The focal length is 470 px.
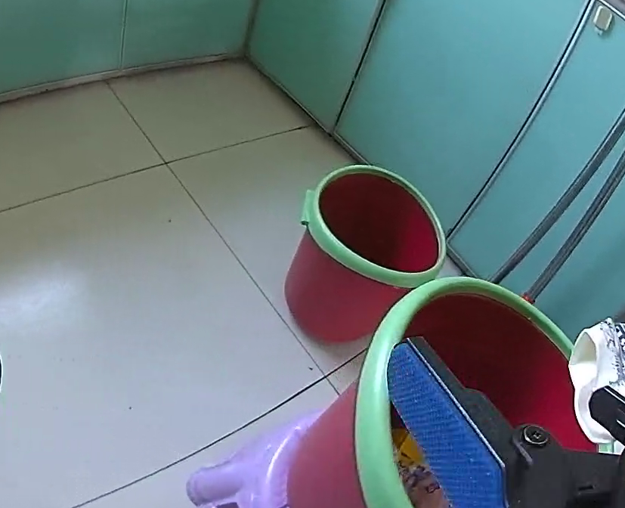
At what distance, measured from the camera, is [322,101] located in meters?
1.222

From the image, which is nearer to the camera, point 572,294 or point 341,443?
point 341,443

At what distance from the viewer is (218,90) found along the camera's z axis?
4.139ft

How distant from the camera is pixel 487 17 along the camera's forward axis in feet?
2.646

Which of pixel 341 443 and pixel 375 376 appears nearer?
pixel 375 376

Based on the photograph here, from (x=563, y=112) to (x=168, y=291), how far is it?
32.57 inches

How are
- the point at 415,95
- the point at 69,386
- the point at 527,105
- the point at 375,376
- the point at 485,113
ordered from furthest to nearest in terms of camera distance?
the point at 415,95, the point at 485,113, the point at 527,105, the point at 69,386, the point at 375,376

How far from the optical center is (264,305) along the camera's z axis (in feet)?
2.859

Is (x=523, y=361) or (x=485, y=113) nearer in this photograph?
(x=523, y=361)

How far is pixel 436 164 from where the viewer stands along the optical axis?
1.044 meters

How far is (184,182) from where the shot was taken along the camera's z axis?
996 millimetres

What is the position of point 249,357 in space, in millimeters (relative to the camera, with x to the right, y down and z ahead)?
(-104, 181, 794)

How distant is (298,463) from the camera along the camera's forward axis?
1.394ft

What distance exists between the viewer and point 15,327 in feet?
2.153

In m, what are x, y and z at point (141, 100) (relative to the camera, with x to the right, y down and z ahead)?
(-0.445, -0.407, 1.122)

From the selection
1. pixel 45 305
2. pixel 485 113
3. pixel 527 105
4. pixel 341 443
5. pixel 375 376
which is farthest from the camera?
pixel 485 113

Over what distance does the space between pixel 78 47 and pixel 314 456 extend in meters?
1.077

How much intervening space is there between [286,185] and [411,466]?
795 mm

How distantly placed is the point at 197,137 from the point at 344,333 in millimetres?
618

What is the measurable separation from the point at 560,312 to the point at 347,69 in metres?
0.773

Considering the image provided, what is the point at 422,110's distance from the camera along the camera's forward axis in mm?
1012

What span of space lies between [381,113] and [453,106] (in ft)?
0.682

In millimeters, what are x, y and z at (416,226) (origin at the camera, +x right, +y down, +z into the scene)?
(190, -46, 825)
